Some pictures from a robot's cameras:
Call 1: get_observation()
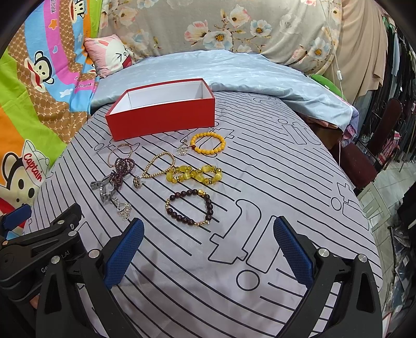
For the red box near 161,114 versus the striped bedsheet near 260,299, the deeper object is the red box.
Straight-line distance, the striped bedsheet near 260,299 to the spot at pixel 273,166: 20.2 centimeters.
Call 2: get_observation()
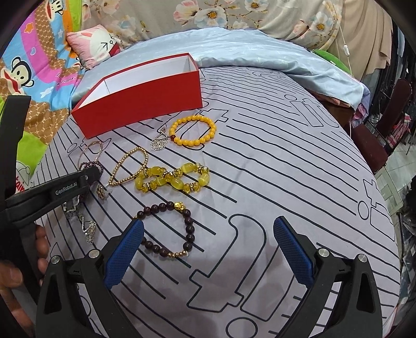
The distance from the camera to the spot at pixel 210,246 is 12.9 centimeters.
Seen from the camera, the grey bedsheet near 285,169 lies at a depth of 16.8 centimeters.
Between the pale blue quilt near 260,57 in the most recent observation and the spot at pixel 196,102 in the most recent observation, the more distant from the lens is the pale blue quilt near 260,57 in the most recent observation.
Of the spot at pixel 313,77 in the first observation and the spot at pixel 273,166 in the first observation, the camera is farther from the spot at pixel 313,77 in the first observation.
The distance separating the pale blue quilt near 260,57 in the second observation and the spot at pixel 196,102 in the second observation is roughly 32.5 centimeters.
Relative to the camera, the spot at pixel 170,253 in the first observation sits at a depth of 16.4 centimeters.
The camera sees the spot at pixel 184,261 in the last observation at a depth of 12.2 centimeters.
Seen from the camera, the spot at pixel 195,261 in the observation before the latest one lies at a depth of 15.8 centimeters.
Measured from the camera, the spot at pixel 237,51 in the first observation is 97.4 centimeters away.
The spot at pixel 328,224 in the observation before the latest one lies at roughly 18.0 centimeters from the camera.
